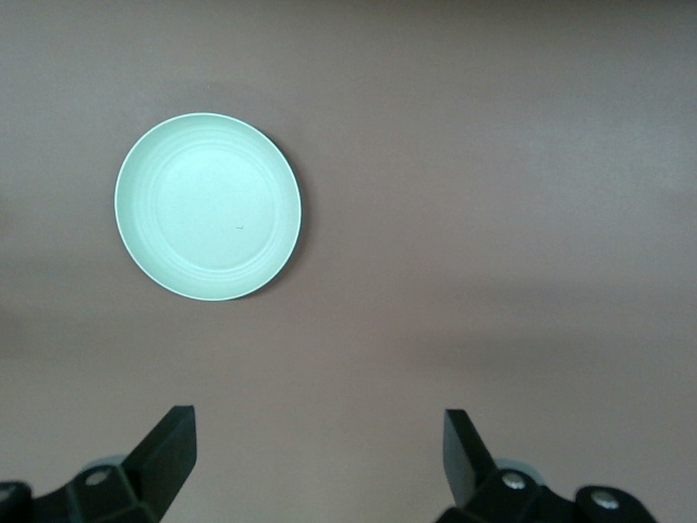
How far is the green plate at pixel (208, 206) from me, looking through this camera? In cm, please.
Roughly 53.2 cm from the viewpoint.
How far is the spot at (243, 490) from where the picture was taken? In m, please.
Its depth is about 0.602 m.
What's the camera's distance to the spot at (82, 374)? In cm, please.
Somewhere near 57.3 cm.
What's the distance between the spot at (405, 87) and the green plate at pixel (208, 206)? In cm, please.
Estimated: 28.5 cm.
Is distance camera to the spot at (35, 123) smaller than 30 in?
Yep.
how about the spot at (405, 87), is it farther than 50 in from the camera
Nope.
